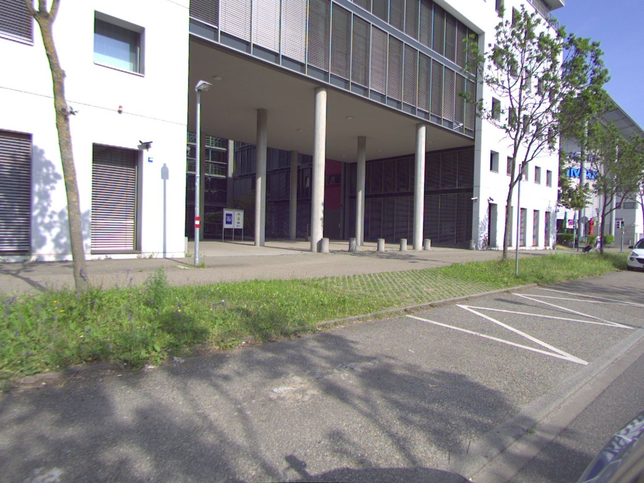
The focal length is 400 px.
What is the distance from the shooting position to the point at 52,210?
10.0 meters

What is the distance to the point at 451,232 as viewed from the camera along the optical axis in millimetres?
29609

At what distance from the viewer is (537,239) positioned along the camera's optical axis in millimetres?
33974

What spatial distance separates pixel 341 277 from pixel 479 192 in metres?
19.8

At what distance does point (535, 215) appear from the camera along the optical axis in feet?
107

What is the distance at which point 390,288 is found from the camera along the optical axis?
8727 mm

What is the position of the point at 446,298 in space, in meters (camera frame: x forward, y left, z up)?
(8.23, -2.53, -1.12)

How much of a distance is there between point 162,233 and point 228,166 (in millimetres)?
40966

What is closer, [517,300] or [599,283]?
[517,300]

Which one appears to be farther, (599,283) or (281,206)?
(281,206)

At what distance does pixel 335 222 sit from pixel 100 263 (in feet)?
95.7

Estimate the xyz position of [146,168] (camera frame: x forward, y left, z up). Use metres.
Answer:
(11.63, 5.19, 2.08)

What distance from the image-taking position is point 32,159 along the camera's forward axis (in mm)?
9701

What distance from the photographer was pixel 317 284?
8.53m

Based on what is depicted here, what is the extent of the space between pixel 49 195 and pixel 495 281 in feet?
39.1

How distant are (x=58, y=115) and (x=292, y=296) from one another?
4.14m

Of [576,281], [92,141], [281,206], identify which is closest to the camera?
[92,141]

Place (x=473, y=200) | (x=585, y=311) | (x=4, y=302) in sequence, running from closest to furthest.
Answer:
(x=4, y=302) < (x=585, y=311) < (x=473, y=200)

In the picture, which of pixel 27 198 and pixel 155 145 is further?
pixel 155 145

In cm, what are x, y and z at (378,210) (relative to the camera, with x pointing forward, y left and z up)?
(3451, -482, 256)

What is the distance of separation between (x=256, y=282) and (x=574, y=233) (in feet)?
177

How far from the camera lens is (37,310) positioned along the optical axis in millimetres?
4445

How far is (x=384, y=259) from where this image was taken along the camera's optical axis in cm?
1492
